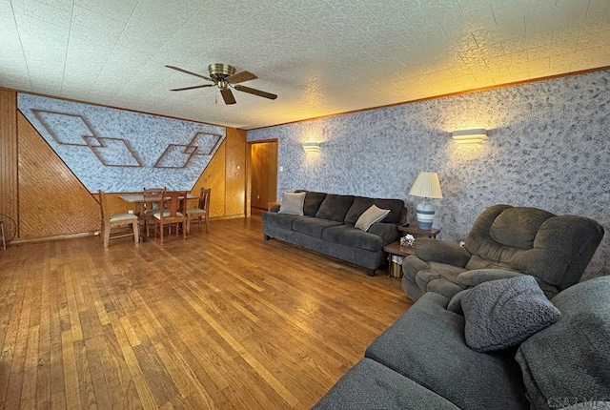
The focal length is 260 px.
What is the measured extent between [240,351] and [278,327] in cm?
40

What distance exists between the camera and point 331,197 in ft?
15.6

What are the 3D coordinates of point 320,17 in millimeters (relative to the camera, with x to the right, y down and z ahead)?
(116, -1381, 1925)

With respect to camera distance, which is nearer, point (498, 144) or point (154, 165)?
point (498, 144)

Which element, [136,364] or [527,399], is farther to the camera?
[136,364]

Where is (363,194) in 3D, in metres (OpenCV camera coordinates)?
(1.05, -0.18, 4.66)

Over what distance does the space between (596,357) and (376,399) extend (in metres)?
0.72

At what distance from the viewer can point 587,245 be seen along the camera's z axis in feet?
5.92

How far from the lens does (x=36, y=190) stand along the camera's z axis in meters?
4.37

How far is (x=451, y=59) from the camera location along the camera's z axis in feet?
8.36

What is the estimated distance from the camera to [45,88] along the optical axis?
392cm

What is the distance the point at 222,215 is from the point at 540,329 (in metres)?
6.76

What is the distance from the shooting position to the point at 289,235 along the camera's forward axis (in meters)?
4.46

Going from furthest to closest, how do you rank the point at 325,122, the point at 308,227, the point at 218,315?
the point at 325,122 → the point at 308,227 → the point at 218,315

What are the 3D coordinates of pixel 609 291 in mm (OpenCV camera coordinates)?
(1264, 358, 1084)

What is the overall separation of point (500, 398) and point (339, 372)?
0.95 metres

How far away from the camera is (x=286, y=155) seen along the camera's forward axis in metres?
6.20

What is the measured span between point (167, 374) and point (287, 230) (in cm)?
297

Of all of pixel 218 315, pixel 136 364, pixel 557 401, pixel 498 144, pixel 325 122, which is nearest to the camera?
pixel 557 401

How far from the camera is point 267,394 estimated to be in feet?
5.04

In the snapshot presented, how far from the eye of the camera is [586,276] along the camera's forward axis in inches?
112

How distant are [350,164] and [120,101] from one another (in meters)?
4.19
